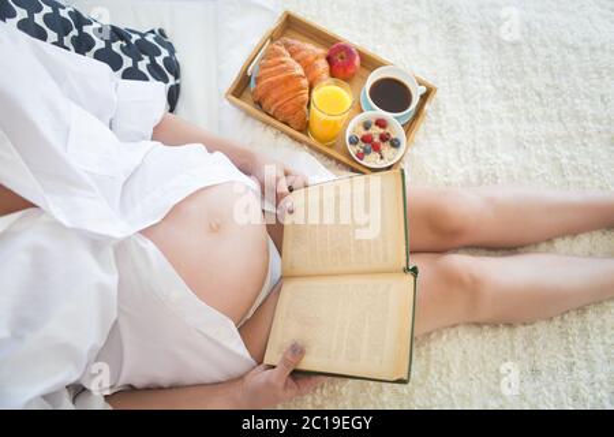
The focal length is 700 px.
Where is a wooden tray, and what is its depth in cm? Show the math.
Location: (358, 82)
Edges: (249, 58), (418, 126)
Apparent size = √((418 − 249)² + (126 − 58)²) = 182 px
Actual size ≈ 35.7 cm
Depth = focal length × actual size ÷ apparent size = 700 × 35.7 ÷ 182 = 137.3 cm
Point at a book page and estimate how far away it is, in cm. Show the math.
Location: (347, 324)
Edges: (273, 321), (411, 325)
Apparent size = √((411 − 273)² + (325 − 321)²) = 138 px
Actual size ≈ 18.5 cm
Depth = focal length × actual size ÷ apparent size = 700 × 18.5 ÷ 138 = 93.8 cm
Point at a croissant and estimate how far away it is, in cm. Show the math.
Location: (283, 88)
Edges: (270, 45), (298, 130)
Apparent size = √((298 − 270)² + (130 − 45)²) = 89 px
Actual size ≈ 16.0 cm
Depth = focal length × actual size ÷ apparent size = 700 × 16.0 ÷ 89 = 125.8 cm
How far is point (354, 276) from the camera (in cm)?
98.2
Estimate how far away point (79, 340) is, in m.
0.900
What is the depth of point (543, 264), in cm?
111.5
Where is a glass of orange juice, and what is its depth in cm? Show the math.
Location: (329, 109)
Edges: (321, 142), (337, 79)
Apparent size = √((337 − 321)² + (142 − 79)²) = 65 px
Actual size ≈ 11.8 cm
Depth = focal length × actual size ÷ apparent size = 700 × 11.8 ÷ 65 = 127.1 cm
